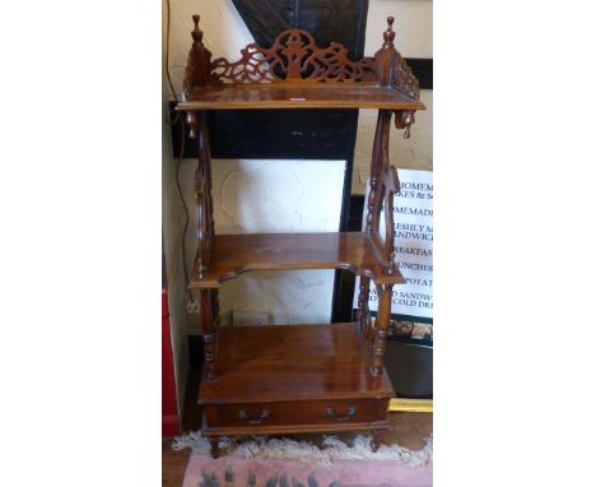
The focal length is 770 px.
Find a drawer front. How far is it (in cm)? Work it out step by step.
Location: (298, 413)
Opposite edges: (206, 416), (386, 409)
Apparent span = √((386 − 206)² + (416 − 409)²) = 180 px
True span ≈ 52.7 cm
Depth = focal length × true span / apparent span = 770 × 52.7 / 180 = 225.4 cm
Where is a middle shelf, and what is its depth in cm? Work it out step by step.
Location: (292, 255)
Opposite edges: (195, 263), (399, 273)
Apparent span = √((399 − 195)² + (273 − 263)²) = 204 px
True span ≈ 59.1 cm
Depth = focal length × true span / apparent span = 770 × 59.1 / 204 = 223.1 cm
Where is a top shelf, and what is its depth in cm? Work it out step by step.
Location: (297, 96)
Opposite edges: (177, 106), (422, 103)
Apparent span = √((422 − 177)² + (106 − 103)²) = 245 px
True span ≈ 64.3 cm
Depth = focal length × true span / apparent span = 770 × 64.3 / 245 = 202.1 cm
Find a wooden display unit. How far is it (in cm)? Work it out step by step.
Location: (296, 352)
Opposite edges: (292, 432), (303, 31)
Apparent span = √((303 − 292)² + (432 − 31)²) = 401 px
True span ≈ 116.2 cm
Depth = focal length × true span / apparent span = 770 × 116.2 / 401 = 223.1 cm
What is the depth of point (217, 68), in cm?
210.9
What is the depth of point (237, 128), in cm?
225.8
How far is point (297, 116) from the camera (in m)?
2.251
